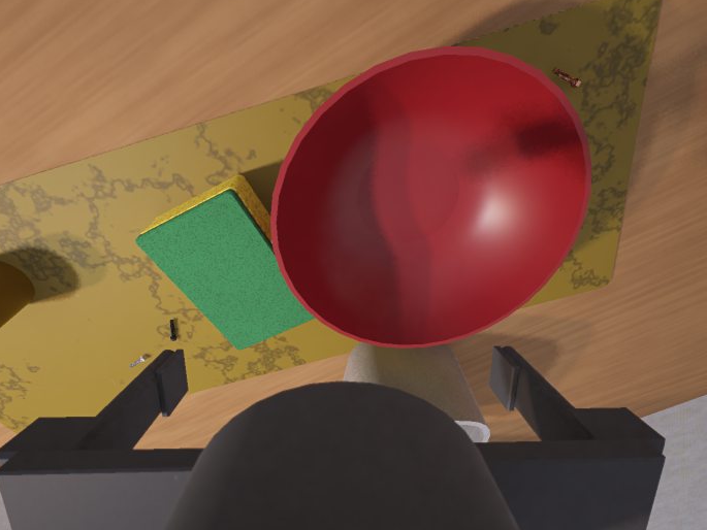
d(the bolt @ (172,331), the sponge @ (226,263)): 108 mm
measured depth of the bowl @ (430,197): 237 mm
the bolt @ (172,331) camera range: 278 mm
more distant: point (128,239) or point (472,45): point (128,239)
